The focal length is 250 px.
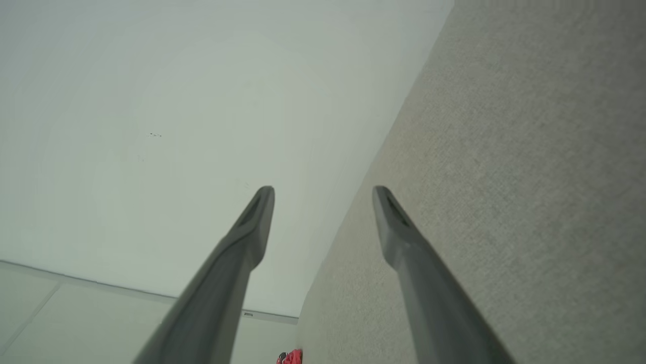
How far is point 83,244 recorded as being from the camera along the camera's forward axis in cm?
91.2

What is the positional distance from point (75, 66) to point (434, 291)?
33.61 inches

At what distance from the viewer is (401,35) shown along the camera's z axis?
1.686ft

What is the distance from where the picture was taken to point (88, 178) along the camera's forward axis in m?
0.743

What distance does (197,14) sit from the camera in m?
0.497

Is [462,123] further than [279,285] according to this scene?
No

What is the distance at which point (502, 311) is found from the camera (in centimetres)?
15.2

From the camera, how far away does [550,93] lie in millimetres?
155

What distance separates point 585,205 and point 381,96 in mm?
510

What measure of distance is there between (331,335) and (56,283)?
128.4cm

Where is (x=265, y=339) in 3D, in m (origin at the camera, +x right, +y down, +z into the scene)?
(-0.247, 0.710, 1.067)

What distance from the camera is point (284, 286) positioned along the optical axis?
1035 millimetres

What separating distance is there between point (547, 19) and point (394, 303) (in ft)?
0.912

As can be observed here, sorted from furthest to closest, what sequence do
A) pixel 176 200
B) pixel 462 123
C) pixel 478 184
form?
pixel 176 200 → pixel 462 123 → pixel 478 184

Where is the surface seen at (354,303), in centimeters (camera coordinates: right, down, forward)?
(4.7, 17.8, 35.1)

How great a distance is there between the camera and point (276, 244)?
0.885 meters

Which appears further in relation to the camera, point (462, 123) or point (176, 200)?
point (176, 200)

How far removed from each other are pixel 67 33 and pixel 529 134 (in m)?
0.859

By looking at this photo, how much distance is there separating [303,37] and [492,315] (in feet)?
1.818

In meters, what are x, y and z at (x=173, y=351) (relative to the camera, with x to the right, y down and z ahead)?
(-0.032, 0.037, 0.051)

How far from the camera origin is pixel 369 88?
0.578 m

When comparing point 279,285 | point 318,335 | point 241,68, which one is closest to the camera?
point 318,335

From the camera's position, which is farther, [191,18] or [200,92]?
[200,92]
